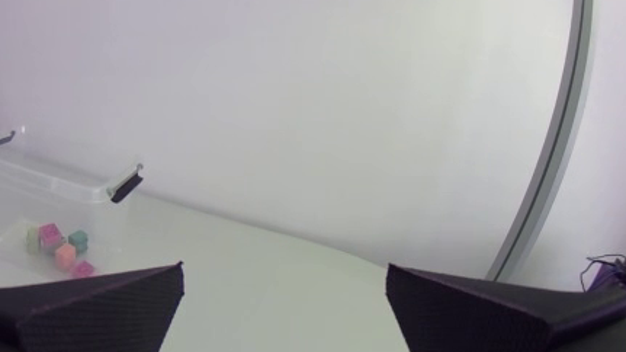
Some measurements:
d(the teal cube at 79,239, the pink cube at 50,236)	2 in.
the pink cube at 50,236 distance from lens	15 in.
